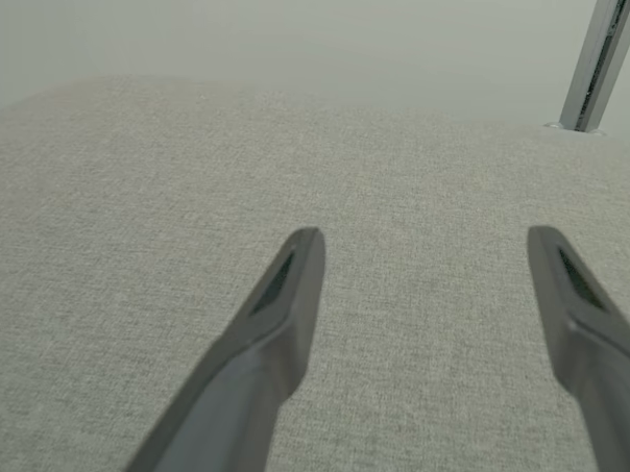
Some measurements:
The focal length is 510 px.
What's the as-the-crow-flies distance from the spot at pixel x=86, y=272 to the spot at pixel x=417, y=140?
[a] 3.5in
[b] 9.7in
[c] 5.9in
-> b
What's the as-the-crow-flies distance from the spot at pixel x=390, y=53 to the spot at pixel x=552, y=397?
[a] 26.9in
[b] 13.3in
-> a
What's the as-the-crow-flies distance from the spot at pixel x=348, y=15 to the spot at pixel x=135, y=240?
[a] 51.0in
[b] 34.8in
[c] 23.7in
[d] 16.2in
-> c
